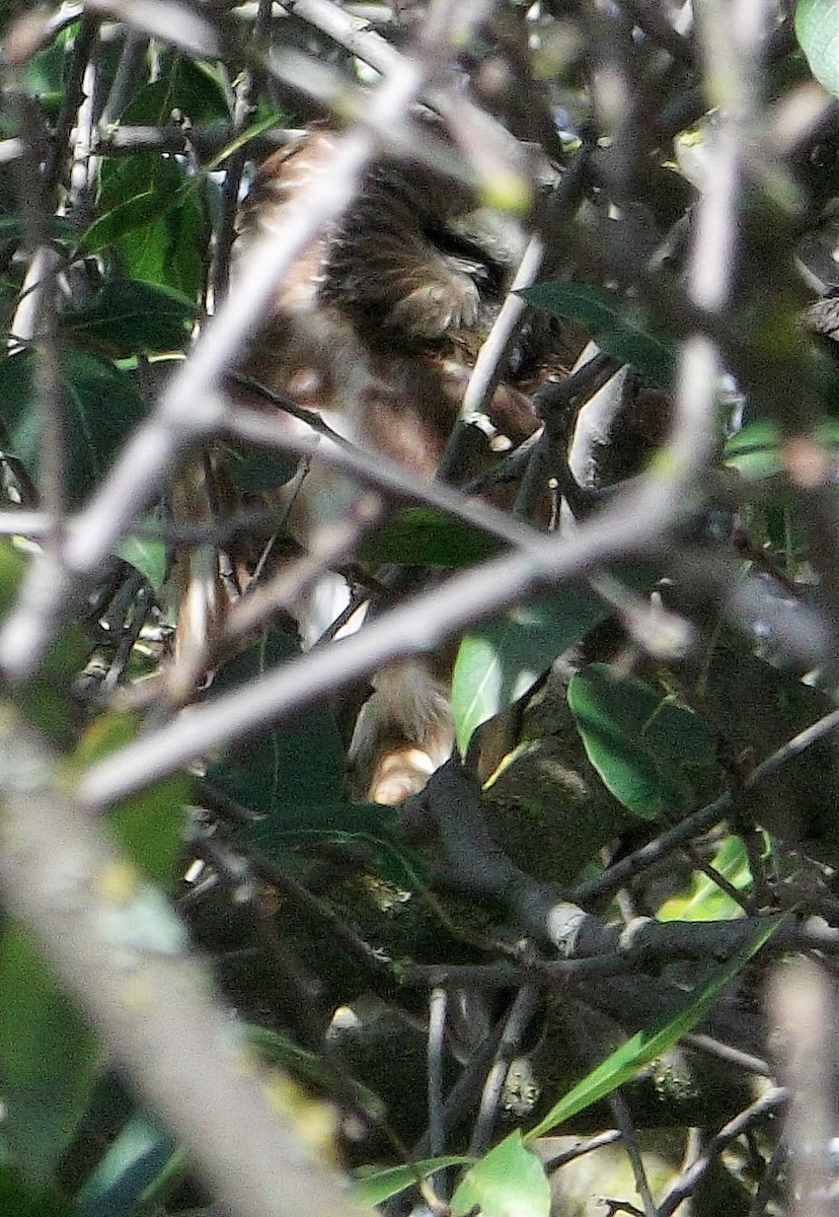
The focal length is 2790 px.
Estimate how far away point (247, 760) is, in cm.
56.7
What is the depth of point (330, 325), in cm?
76.7
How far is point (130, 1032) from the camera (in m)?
0.352
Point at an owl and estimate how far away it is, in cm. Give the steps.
Position in the image: (384, 382)
Edges: (379, 163), (394, 801)
Span in the image = √((394 − 379)² + (801 − 163)²) = 638 px
Real span ≈ 17.5 cm
Depth = focal length × real span / span in the image = 2790 × 17.5 / 638 = 76.5 cm
